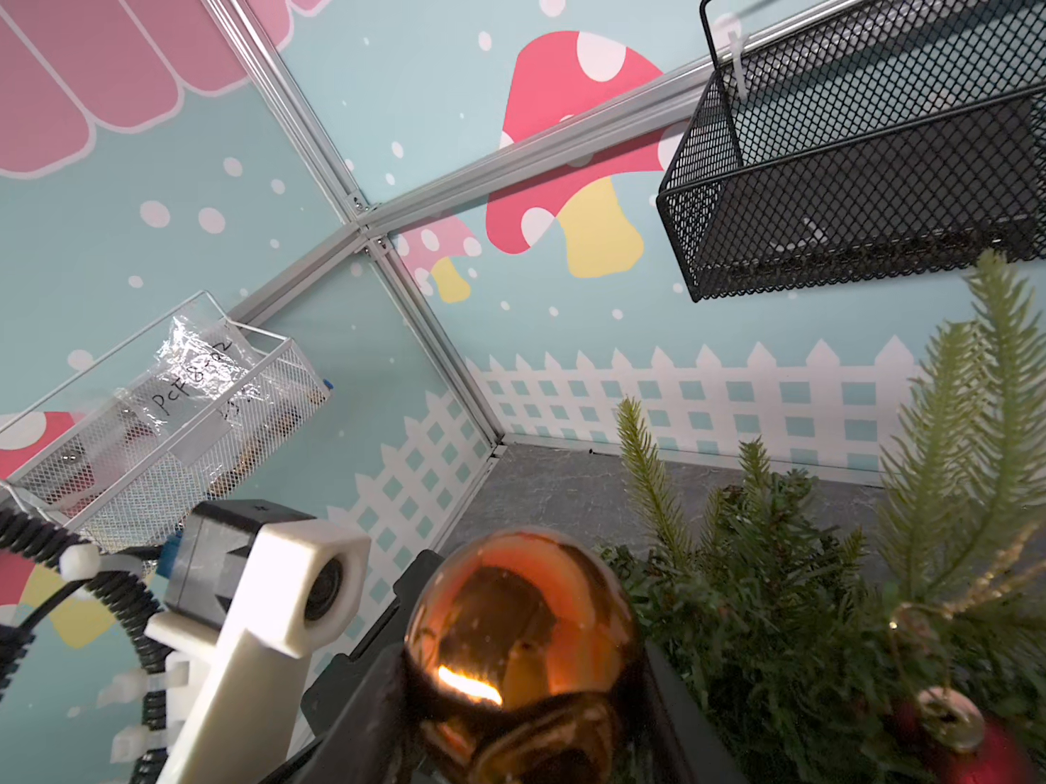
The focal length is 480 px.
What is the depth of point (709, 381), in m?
0.607
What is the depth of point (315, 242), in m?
0.700
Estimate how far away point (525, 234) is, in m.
0.614
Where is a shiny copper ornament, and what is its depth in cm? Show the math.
Location: (521, 636)
Edge pixels: (419, 691), (641, 650)
Size in the image = √((641 - 419)² + (691 - 650)²) = 226 px
Physical size ≈ 3.9 cm
Depth = focal length · physical size / size in the image = 480 · 3.9 / 226 = 8.3 cm
